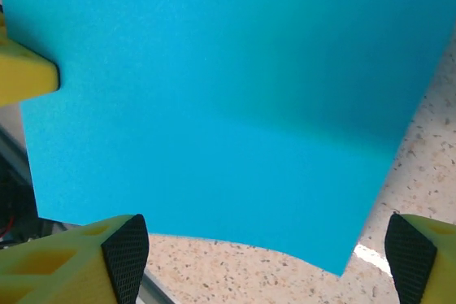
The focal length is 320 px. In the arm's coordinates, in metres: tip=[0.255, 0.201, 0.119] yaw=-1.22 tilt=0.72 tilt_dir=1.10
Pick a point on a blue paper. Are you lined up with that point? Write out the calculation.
Blue paper: pixel (246, 59)
Where the gripper would land, going straight down: (361, 177)
Offset right in the image ≈ -0.036 m
Offset up in the image ≈ 0.062 m
Image right, in the arm's axes = (cos(yaw), sin(yaw)) = (cos(-1.22), sin(-1.22)) = (0.344, -0.939)
Image up, in the arm's axes = (-sin(yaw), cos(yaw)) = (0.939, 0.344)
Move = offset right * image right + offset up * image up = -0.036 * (0.344, -0.939) + 0.062 * (0.939, 0.344) = (0.046, 0.055) m
Target = tip + move = (0.255, 0.201) + (0.046, 0.055) = (0.301, 0.256) m
Distance to move = sqrt(0.046^2 + 0.055^2) = 0.072 m
Lined up (within 0.02 m)? 0.072 >= 0.02, so no
